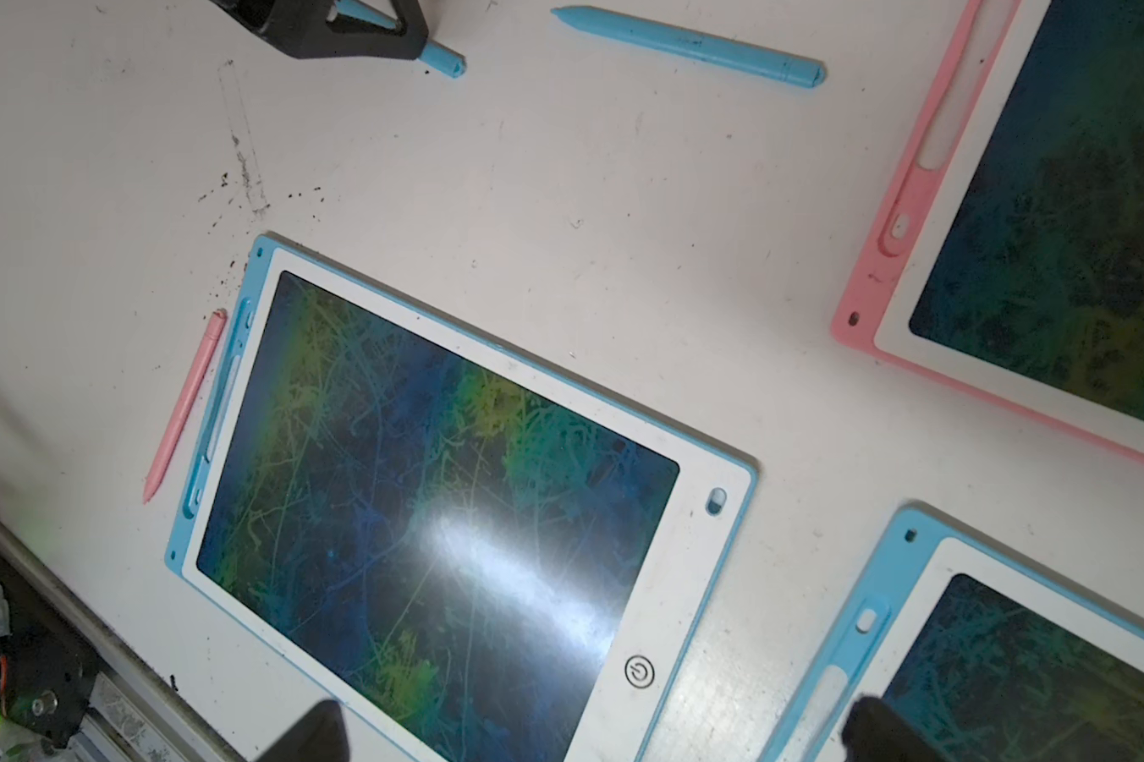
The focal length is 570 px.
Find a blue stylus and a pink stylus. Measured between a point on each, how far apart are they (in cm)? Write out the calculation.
Blue stylus: pixel (720, 51), depth ~ 23.1 cm
Pink stylus: pixel (217, 319), depth ~ 32.2 cm
Offset across the image ~ 27.7 cm
Depth offset = 32.2 - 23.1 = 9.1 cm
Distance = sqrt(offset across the image**2 + depth offset**2) = sqrt(27.7**2 + 9.1**2) = 29.2 cm
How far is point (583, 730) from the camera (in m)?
0.249
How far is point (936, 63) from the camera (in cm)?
20.7
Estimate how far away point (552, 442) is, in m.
0.254
